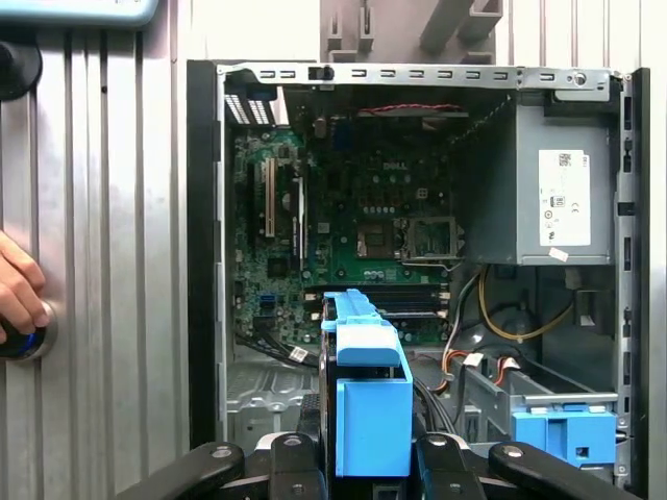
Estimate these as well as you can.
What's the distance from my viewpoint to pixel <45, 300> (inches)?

18.6 in.

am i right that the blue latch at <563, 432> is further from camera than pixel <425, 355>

No.

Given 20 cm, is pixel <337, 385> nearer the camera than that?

Yes.

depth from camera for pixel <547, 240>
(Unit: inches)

13.1 in.

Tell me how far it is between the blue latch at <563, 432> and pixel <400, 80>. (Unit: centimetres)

30.5 cm.

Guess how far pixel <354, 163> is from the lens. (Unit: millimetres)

468 mm.

